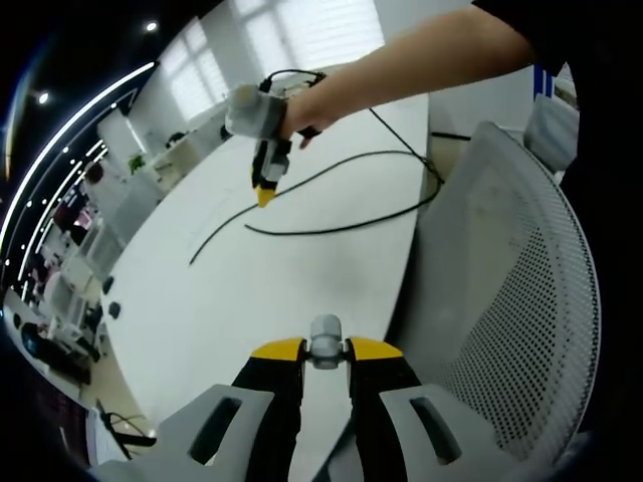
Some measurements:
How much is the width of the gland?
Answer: Roughly 0.7 in.
